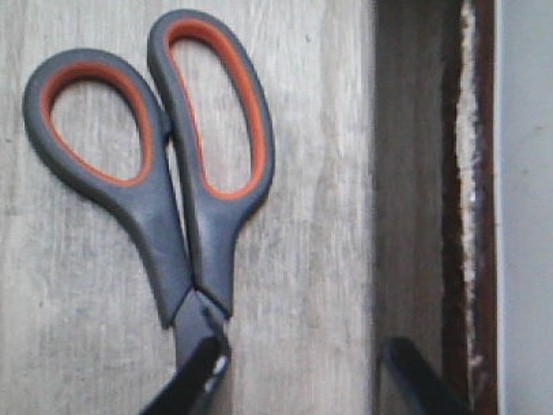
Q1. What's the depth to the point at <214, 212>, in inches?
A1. 9.1 in

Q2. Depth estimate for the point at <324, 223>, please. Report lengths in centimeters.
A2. 24.7 cm

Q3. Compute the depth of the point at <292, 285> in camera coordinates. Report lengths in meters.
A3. 0.239 m

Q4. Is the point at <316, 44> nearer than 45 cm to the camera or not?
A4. yes

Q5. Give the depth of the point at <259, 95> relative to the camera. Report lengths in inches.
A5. 9.7 in

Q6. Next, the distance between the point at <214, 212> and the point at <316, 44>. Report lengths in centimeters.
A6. 8.3 cm

